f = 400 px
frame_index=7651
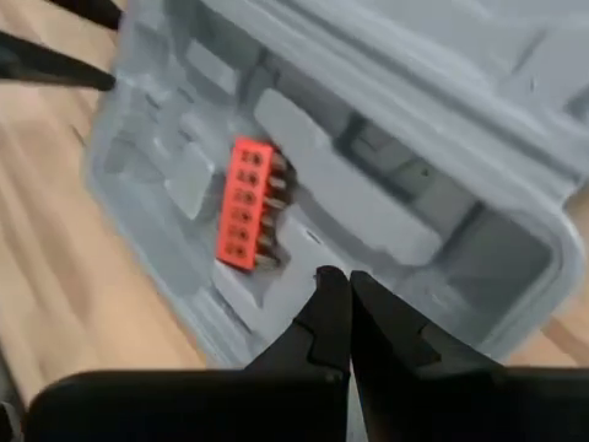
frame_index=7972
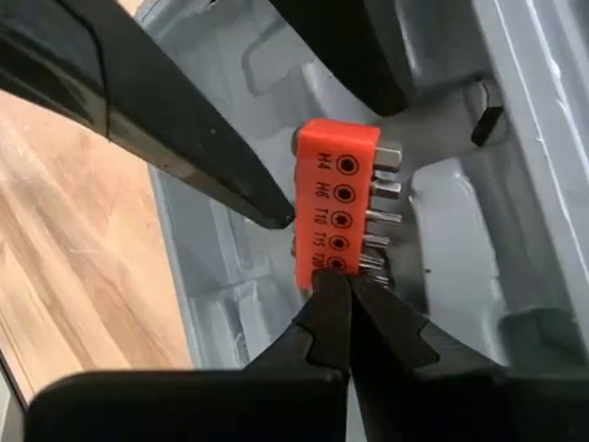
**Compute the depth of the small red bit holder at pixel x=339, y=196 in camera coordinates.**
9.7 centimeters

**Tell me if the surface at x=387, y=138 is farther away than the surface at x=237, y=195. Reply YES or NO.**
YES

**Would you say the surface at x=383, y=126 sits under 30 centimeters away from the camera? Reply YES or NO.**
YES

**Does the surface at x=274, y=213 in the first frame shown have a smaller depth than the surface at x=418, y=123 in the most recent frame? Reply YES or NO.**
NO

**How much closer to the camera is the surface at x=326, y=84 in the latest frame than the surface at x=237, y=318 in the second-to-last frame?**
6.1 centimeters

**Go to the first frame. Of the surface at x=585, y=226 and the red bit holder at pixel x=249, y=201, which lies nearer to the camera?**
The surface at x=585, y=226

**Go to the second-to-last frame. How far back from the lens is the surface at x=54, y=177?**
29.6 centimeters

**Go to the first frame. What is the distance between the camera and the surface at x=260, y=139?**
17.2 centimeters

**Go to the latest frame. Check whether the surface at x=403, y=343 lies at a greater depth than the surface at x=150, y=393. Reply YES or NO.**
YES

